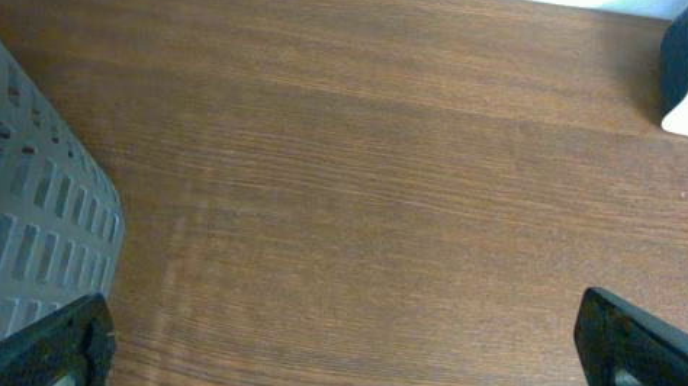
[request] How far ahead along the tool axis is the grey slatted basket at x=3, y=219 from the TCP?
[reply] 11.4 centimeters
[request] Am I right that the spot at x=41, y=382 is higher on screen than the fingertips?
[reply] no
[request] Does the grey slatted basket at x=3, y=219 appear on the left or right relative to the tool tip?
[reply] left
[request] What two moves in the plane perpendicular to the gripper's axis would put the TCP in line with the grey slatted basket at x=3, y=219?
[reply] 16.3 centimeters left, then 5.5 centimeters down
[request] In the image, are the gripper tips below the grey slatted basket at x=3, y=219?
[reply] yes
